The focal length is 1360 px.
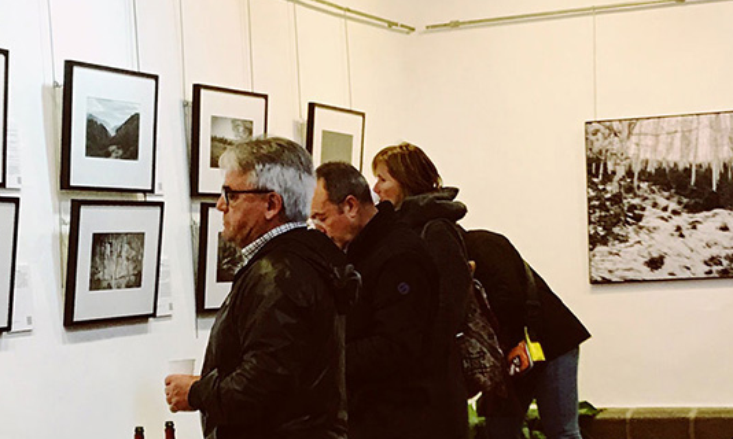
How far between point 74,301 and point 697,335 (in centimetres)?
394

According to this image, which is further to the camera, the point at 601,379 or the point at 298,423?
the point at 601,379

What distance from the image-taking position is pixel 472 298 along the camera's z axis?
507cm

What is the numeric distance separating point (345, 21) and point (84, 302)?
2884 millimetres

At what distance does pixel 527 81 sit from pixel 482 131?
394mm

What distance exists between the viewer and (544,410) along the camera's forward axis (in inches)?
255

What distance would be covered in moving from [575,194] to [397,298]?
4017 millimetres

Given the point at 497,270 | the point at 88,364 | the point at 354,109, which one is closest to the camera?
the point at 88,364

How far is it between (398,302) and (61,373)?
1.50 m

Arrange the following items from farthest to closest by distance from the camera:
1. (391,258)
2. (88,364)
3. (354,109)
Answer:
1. (354,109)
2. (88,364)
3. (391,258)

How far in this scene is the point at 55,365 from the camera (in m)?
4.86

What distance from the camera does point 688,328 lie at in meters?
7.61

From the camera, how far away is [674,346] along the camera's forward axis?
7.63m

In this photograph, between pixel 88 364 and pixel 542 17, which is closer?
pixel 88 364

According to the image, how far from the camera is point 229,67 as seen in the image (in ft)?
20.1

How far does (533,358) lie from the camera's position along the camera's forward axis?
618 centimetres

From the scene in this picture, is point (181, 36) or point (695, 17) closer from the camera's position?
point (181, 36)

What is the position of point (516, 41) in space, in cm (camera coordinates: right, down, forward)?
(88, -105, 803)

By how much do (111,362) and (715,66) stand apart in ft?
13.4

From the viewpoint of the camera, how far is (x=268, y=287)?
3.20 m

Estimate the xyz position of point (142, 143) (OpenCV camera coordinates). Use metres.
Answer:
(-0.89, -0.30, 5.32)

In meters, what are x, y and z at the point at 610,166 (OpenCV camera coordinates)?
(1.38, -0.30, 7.79)

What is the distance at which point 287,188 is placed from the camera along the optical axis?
3341mm
